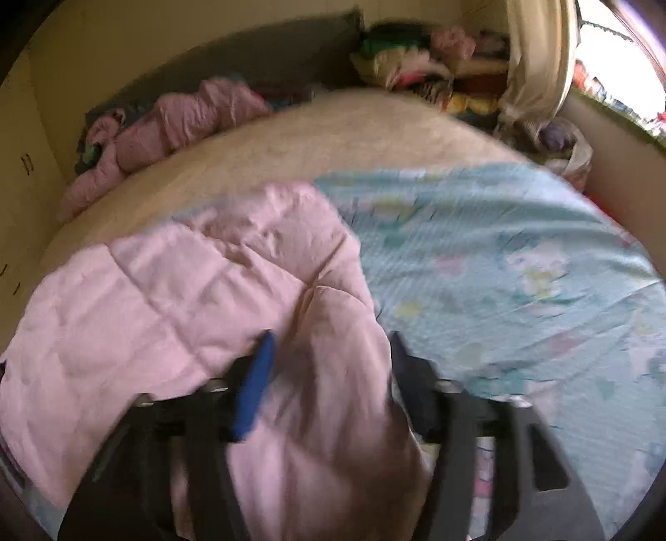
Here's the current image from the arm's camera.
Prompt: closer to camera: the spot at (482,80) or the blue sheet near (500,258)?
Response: the blue sheet near (500,258)

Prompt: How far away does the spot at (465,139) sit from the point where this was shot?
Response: 425 mm

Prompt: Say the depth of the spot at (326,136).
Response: 530 mm

